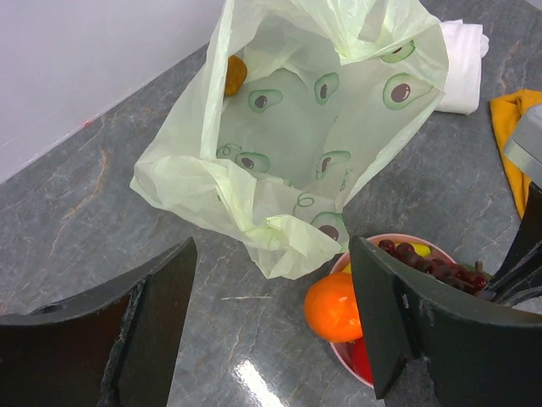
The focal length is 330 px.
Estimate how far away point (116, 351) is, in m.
0.076
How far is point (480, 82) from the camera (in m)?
0.557
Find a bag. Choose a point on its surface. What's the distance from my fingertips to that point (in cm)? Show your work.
Where the fingertips would meet: pixel (272, 246), depth ≈ 14.9 cm
Bag: pixel (262, 165), depth ≈ 51.5 cm
Forward = object depth - fingertip depth = 51.5 - 14.9 = 36.6 cm
Right of the fingertips ≈ -1.8 cm
Down from the fingertips ≈ -7.9 cm
Straight-line distance = √(forward² + right² + down²) = √(36.6² + (-1.8)² + (-7.9)²) = 37.5 cm
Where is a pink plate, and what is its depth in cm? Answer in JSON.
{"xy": [343, 349], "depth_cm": 41.3}
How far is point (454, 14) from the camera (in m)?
0.602
